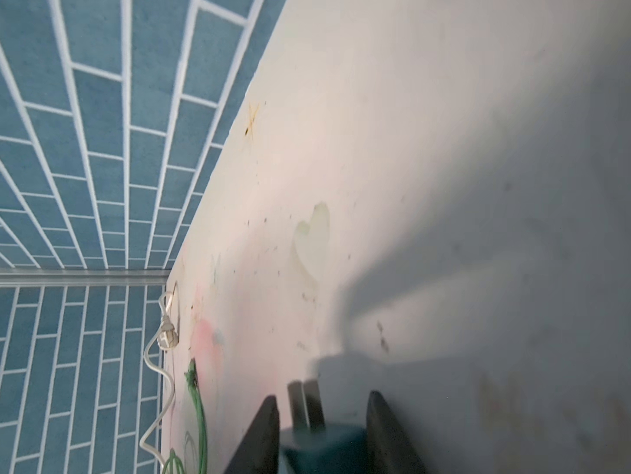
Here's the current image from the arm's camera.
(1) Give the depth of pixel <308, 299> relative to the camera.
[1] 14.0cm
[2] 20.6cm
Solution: [1] 14.0cm
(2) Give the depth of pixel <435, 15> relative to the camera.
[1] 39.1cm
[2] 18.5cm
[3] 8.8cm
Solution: [3] 8.8cm
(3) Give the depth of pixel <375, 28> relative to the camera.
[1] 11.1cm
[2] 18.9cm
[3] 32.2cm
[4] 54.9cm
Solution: [1] 11.1cm
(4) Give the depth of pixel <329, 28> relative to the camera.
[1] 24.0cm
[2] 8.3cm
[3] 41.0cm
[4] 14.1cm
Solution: [4] 14.1cm
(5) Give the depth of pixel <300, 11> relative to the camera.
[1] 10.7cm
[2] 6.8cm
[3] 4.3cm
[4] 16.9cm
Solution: [4] 16.9cm
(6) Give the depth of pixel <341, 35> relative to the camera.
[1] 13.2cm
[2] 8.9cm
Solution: [1] 13.2cm
